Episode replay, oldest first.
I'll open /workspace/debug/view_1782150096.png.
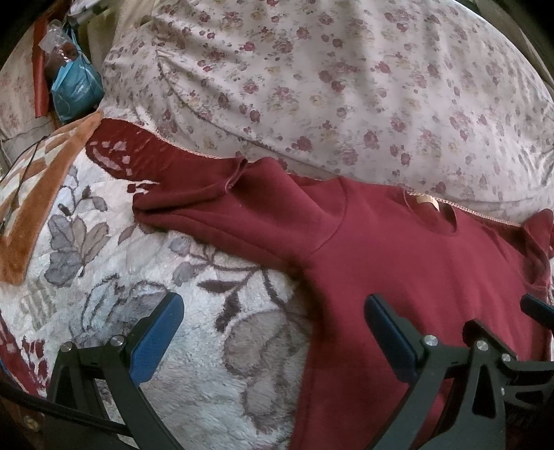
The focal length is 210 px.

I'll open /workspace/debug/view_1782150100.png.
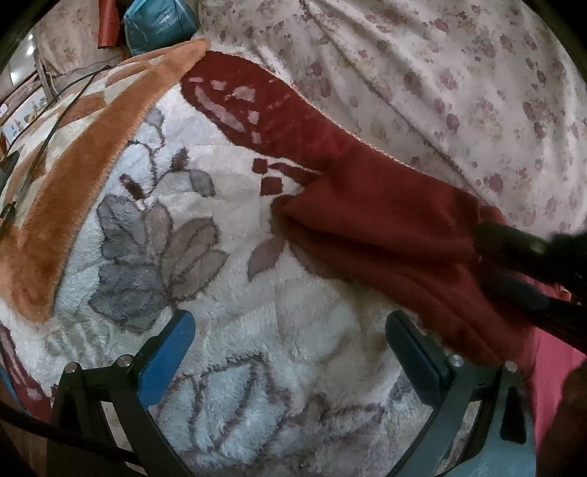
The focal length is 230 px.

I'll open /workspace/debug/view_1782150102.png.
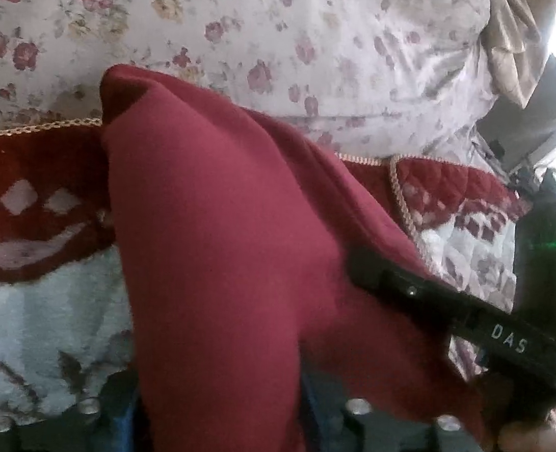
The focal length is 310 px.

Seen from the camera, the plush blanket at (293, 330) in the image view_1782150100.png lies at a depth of 13.0 cm.
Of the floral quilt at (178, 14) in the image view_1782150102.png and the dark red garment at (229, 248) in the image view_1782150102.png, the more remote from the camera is the floral quilt.
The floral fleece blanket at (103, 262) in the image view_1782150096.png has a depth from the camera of 19.0 cm.
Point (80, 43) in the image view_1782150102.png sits 16.4 cm from the camera.
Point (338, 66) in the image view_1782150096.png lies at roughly 27.0 cm from the camera.
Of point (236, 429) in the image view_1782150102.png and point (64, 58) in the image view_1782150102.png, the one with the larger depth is point (64, 58) in the image view_1782150102.png.
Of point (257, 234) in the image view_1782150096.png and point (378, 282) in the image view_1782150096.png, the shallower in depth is point (378, 282) in the image view_1782150096.png.
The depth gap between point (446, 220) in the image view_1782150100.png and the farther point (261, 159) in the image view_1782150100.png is 8.6 cm.
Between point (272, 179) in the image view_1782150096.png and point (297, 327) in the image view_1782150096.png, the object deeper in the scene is point (272, 179) in the image view_1782150096.png.
